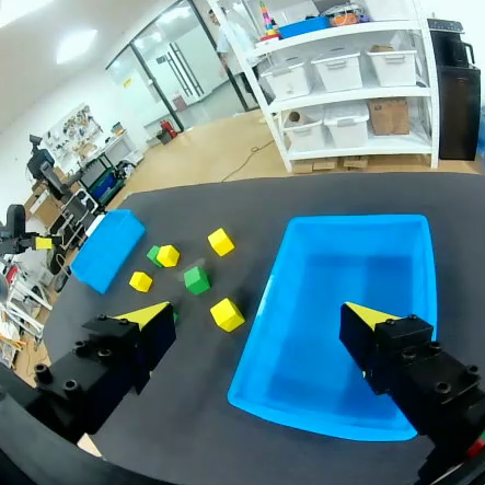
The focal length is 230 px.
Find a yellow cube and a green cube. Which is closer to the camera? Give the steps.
Yellow cube: pixel (224, 315), depth: about 28.2 cm
Green cube: pixel (197, 281), depth: about 34.5 cm
Depths: 28.2 < 34.5
Closer to the camera: yellow cube
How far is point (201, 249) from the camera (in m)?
0.438
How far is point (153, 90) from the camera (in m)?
3.595
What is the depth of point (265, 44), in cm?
105.3
